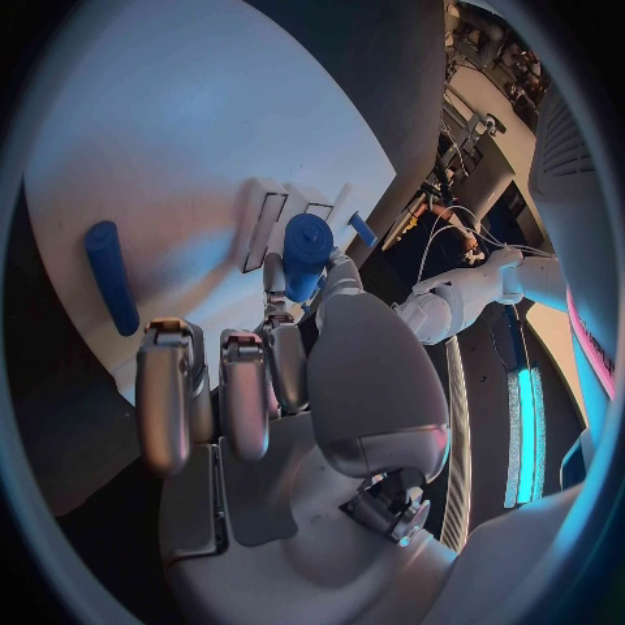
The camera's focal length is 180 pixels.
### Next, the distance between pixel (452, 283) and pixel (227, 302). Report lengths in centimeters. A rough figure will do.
41 cm

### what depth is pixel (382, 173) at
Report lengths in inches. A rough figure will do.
8 in

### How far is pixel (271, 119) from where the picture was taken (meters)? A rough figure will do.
0.07 m

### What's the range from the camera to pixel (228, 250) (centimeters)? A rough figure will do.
11 cm

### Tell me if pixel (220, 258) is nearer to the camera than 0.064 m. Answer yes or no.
no

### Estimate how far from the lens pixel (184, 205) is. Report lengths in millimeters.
67 mm

